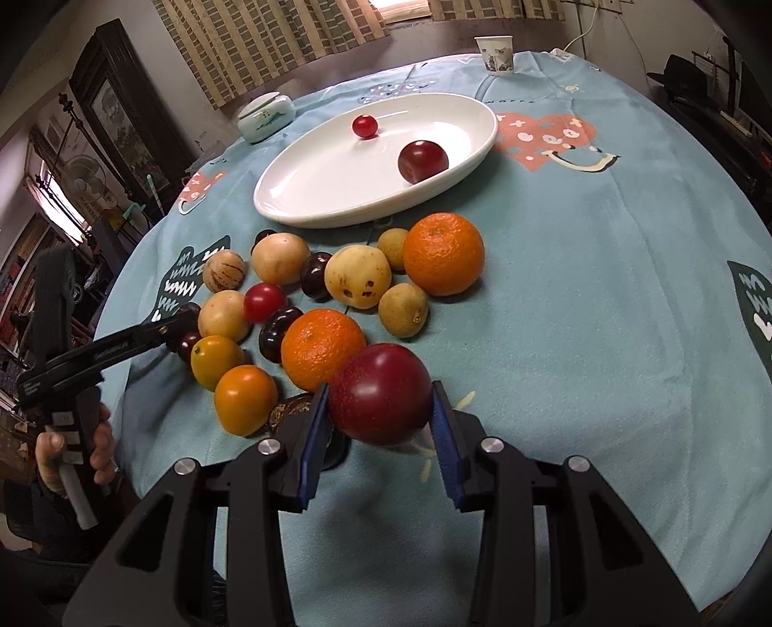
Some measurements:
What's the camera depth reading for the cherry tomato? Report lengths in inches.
11.9

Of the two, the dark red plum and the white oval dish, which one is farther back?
white oval dish

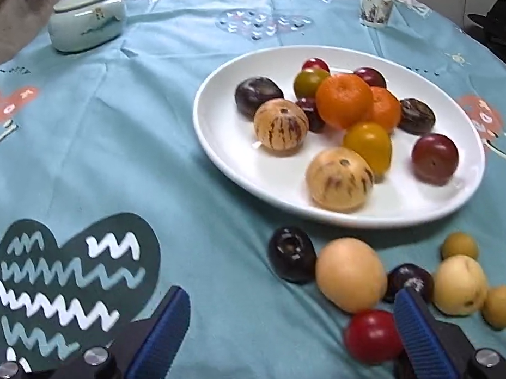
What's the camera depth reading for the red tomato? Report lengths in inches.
6.1

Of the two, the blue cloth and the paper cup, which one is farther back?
paper cup

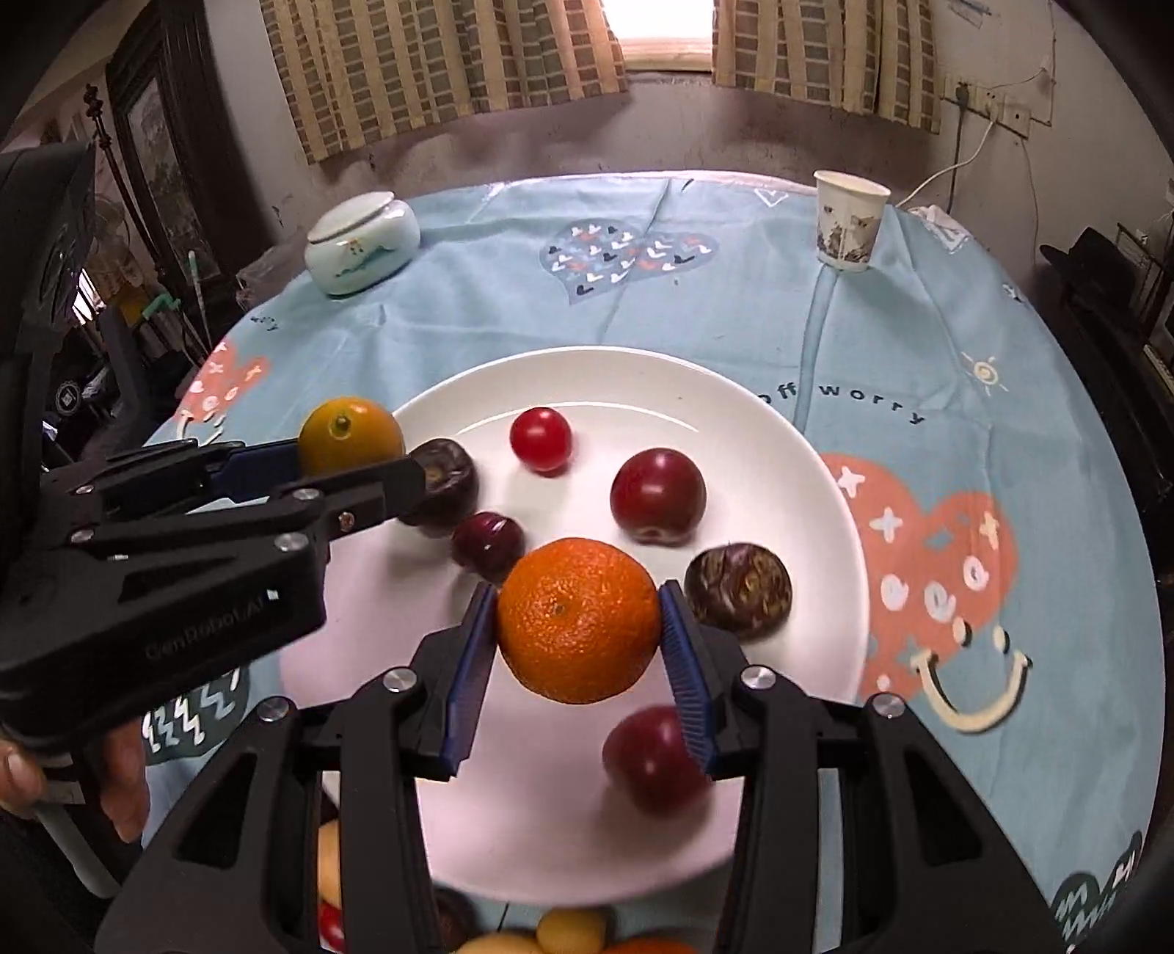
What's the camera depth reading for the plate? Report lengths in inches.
8.1

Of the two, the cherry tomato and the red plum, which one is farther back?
cherry tomato

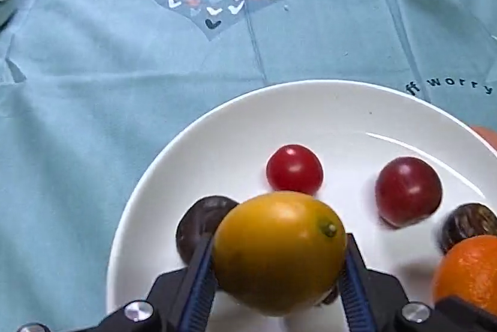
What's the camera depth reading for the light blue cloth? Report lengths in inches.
10.3

